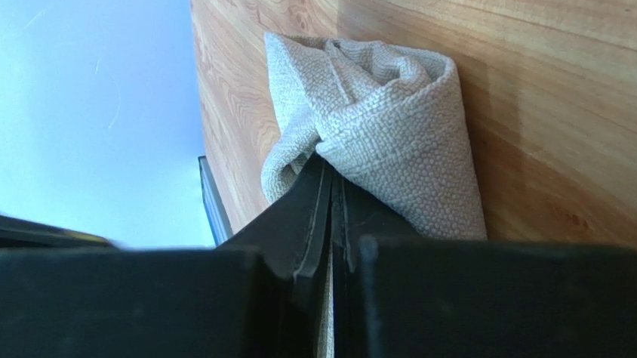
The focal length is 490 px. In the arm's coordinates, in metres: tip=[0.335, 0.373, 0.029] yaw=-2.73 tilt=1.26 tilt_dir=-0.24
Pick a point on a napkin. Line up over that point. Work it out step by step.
Napkin: pixel (388, 121)
Spot straight below the gripper: (373, 157)
Offset right in the picture: about 0.048 m
Offset up in the picture: about 0.028 m
Picture right, in the arm's axes = (cos(yaw), sin(yaw)) = (cos(-2.73), sin(-2.73)) = (-0.916, -0.400)
Picture up, in the arm's axes = (-sin(yaw), cos(yaw)) = (0.400, -0.916)
Move = offset right * picture right + offset up * picture up = 0.048 * (-0.916, -0.400) + 0.028 * (0.400, -0.916) = (-0.033, -0.045) m
Target = tip + move = (0.335, 0.373) + (-0.033, -0.045) = (0.302, 0.328) m
Distance to move = sqrt((-0.033)^2 + (-0.045)^2) = 0.056 m
Lined up to begin with (within 0.02 m)? 0.056 >= 0.02, so no
